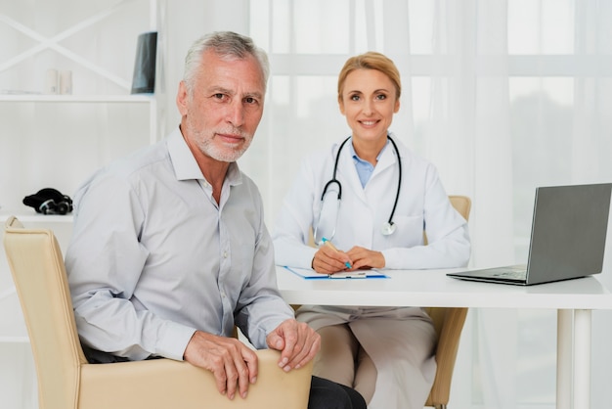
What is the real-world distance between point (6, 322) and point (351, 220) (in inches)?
57.8

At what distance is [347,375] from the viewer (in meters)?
2.16

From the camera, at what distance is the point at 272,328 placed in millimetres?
1727

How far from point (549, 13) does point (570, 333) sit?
1690mm

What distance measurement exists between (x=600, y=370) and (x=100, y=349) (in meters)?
2.47

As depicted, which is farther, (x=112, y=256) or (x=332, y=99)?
(x=332, y=99)

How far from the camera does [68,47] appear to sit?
3.23 meters

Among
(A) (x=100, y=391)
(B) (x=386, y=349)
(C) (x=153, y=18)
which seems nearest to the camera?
(A) (x=100, y=391)

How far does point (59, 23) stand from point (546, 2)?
1.92 m

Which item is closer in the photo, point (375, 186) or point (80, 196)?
point (80, 196)

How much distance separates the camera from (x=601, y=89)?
337 centimetres

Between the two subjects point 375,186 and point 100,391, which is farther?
point 375,186

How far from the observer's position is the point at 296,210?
2.47 metres

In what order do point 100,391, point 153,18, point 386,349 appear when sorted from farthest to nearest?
point 153,18, point 386,349, point 100,391

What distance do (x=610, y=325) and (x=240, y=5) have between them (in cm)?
194

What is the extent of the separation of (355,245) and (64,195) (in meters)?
1.26

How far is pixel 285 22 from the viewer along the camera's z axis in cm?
334

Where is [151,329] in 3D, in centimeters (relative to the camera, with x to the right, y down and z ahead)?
(-28, 22, 150)

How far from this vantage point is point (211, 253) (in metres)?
1.69

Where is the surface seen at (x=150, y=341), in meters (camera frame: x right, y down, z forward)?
(-0.28, 0.24, 1.49)

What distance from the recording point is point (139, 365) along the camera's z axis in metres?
1.44

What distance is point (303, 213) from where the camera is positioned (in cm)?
247

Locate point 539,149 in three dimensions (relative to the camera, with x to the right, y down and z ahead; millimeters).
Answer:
(943, -223, 3414)
